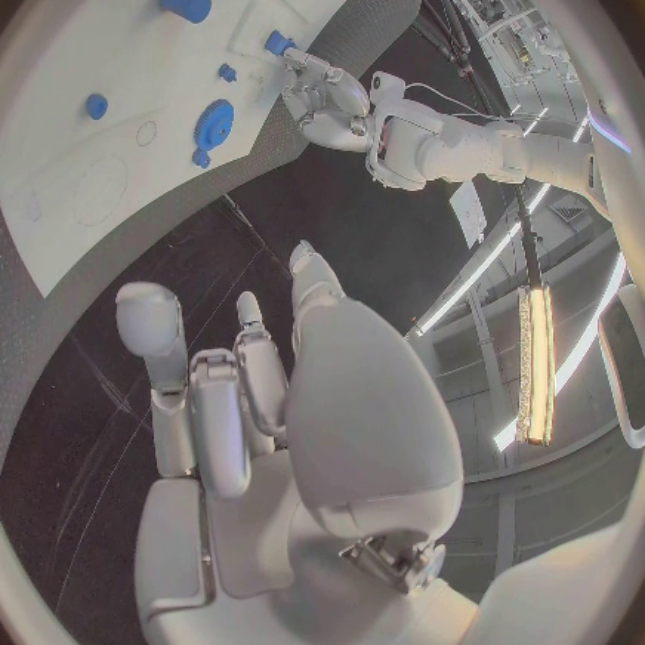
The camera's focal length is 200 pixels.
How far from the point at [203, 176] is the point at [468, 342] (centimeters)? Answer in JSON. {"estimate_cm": 303.1}
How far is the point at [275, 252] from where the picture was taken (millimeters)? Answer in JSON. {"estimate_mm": 1018}
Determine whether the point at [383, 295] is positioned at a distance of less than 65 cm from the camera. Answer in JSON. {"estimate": false}
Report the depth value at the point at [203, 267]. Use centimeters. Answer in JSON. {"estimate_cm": 75.0}
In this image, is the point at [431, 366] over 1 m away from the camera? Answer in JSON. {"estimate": true}
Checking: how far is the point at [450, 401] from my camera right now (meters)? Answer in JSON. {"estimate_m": 2.232}
